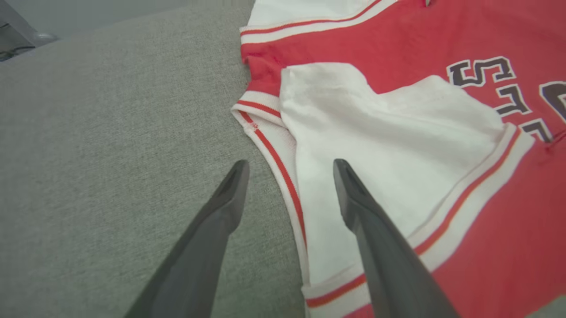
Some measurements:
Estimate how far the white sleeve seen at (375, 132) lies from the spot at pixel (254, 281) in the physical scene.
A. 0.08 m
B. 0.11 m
B
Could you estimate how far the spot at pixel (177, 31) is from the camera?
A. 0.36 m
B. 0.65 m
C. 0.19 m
C
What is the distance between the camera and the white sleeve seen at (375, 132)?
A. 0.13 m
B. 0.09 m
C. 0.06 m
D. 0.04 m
A
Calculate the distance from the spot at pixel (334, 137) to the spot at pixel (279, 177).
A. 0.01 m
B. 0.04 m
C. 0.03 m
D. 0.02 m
B
